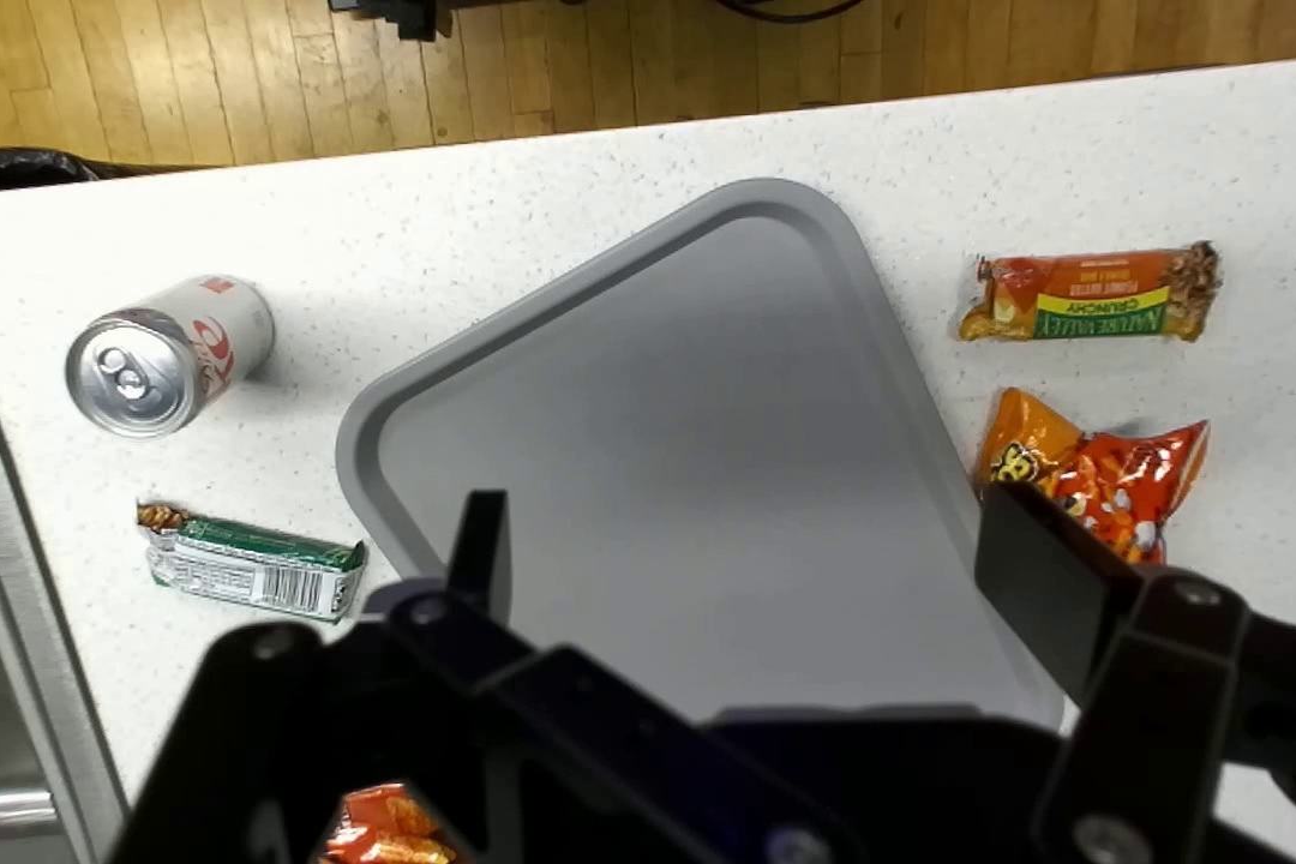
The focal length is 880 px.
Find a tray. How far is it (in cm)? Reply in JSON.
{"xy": [693, 420], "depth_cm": 48.7}
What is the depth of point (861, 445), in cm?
49.2
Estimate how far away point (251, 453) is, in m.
0.495
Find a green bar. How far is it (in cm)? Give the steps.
Location: (256, 568)
Endpoints: (147, 549), (359, 584)
Size in the image = sqrt((359 - 147)^2 + (584 - 549)^2) = 215 px
Physical size: about 12.1 cm
Distance from the camera = focal length * physical size / size in the image = 880 * 12.1 / 215 = 49.5 cm
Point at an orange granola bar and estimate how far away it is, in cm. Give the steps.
Location: (1095, 293)
Endpoints: (981, 291), (1216, 291)
Size in the image = 1216 - 981 = 235 px
Physical size: about 11.9 cm
Distance from the camera = focal length * physical size / size in the image = 880 * 11.9 / 235 = 44.6 cm
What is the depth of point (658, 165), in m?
0.445
